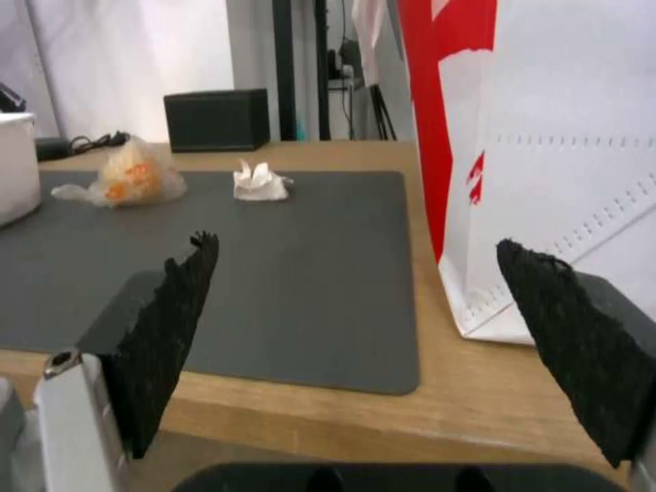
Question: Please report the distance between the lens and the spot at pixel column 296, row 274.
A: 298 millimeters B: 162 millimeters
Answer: A

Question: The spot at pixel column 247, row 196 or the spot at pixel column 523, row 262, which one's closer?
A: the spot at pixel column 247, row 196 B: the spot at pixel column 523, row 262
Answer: B

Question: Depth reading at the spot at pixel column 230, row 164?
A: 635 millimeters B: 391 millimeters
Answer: A

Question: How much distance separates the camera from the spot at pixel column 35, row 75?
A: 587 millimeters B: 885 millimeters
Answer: B

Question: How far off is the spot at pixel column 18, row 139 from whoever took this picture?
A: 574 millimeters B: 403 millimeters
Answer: B

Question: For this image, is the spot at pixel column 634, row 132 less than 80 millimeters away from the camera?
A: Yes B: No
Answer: B

